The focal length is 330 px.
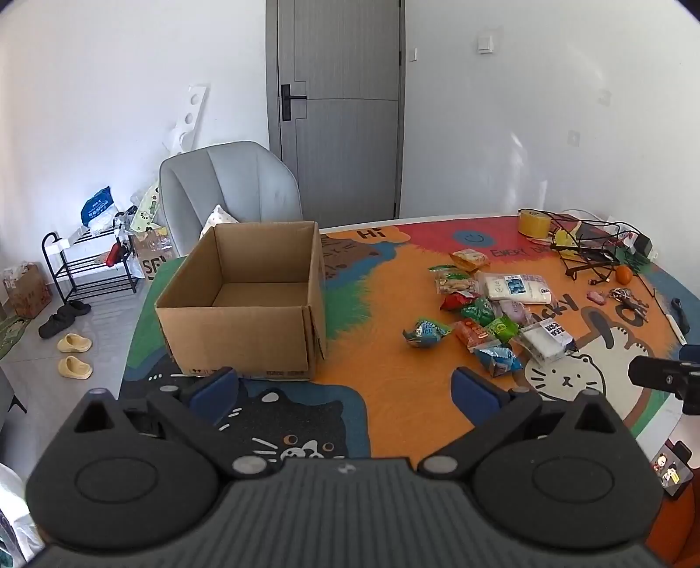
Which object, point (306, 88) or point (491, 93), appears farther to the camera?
point (306, 88)

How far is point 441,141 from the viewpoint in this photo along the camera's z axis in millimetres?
1564

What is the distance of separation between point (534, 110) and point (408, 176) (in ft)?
3.71

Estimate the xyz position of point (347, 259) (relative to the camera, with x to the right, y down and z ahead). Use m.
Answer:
(0.004, -0.058, 0.562)

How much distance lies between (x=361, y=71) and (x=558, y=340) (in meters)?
1.95

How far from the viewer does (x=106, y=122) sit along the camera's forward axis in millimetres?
1347

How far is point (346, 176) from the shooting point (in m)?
2.02

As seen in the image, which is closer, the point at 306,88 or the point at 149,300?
the point at 149,300

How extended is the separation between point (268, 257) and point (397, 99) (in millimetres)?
1870

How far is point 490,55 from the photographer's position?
1016mm

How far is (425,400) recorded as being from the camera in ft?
1.01

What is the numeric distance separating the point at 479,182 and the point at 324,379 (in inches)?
52.84

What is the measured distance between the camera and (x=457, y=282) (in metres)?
0.43

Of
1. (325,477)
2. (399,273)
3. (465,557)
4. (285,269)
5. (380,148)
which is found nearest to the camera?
(465,557)

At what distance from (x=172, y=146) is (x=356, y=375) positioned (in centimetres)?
176.7

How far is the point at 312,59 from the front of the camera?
155.3cm

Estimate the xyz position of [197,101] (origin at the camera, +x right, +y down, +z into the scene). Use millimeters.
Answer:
(-824, -1071, 1456)

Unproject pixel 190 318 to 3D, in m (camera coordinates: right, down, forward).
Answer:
(-0.141, 0.023, 0.273)

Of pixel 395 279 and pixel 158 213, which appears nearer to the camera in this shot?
pixel 395 279

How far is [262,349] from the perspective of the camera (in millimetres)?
294

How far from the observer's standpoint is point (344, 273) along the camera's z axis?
51.8 cm

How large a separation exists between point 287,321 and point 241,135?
5.871 feet

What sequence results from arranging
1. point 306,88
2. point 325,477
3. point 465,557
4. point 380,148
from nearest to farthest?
point 465,557 → point 325,477 → point 306,88 → point 380,148
